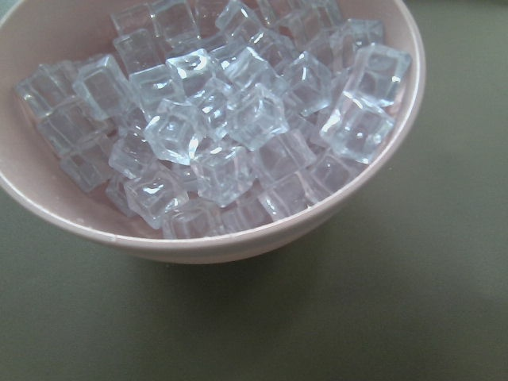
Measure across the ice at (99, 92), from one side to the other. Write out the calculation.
Actual size ≈ 2.6 cm
Edge pixels: (85, 101), (125, 77)
Size in pixels = sqrt((125 - 85)^2 + (101 - 77)^2) = 47 px
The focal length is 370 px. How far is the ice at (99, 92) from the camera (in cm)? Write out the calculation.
Distance from the camera = focal length * actual size / size in pixels = 370 * 2.6 / 47 = 20.5 cm
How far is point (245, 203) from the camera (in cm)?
20.3
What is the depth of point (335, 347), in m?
0.20
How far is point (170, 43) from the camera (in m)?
0.24
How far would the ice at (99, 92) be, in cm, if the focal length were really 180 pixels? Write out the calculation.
Distance from the camera = focal length * actual size / size in pixels = 180 * 2.6 / 47 = 10.0 cm
